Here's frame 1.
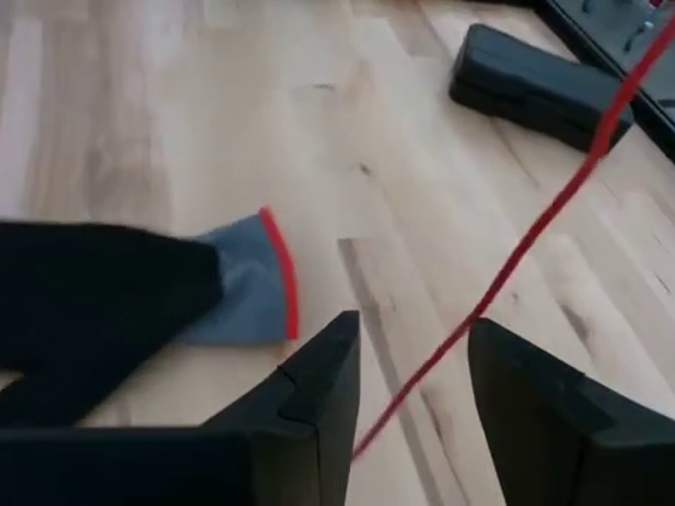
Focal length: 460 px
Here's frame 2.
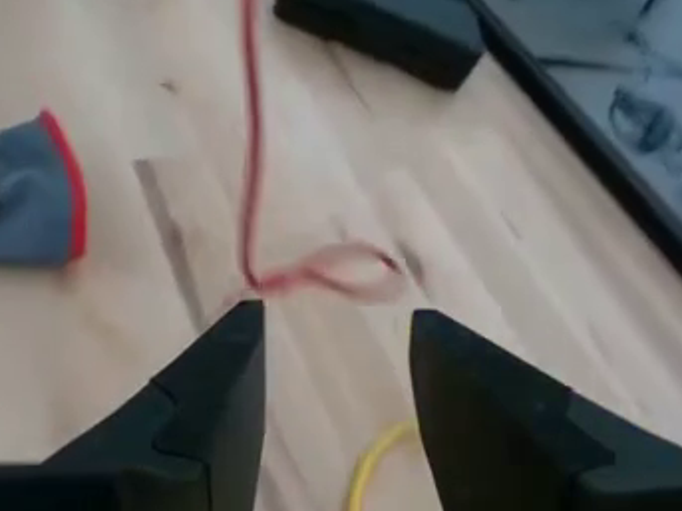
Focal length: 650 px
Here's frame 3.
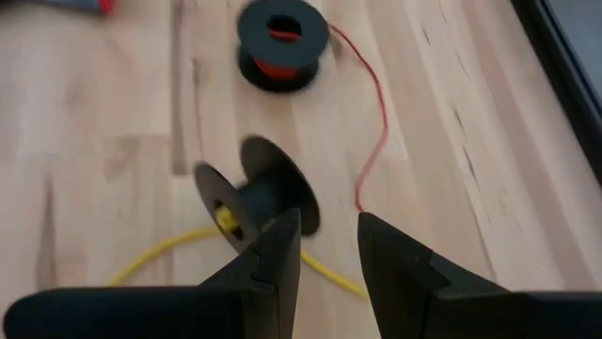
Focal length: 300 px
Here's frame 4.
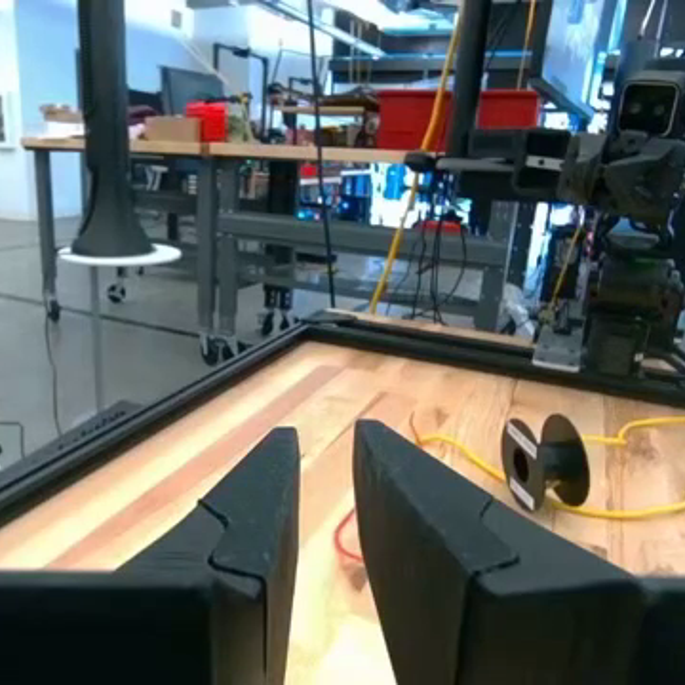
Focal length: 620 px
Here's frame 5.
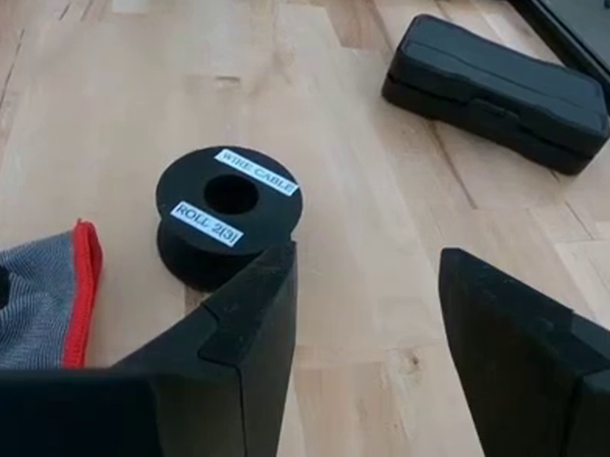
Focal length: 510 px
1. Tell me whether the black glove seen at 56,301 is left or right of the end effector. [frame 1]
Should be left.
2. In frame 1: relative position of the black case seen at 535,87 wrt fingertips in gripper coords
0.123 metres to the right, 0.054 metres up and 0.309 metres forward to reach the black case seen at 535,87.
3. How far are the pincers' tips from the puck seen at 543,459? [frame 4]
approx 0.382 metres
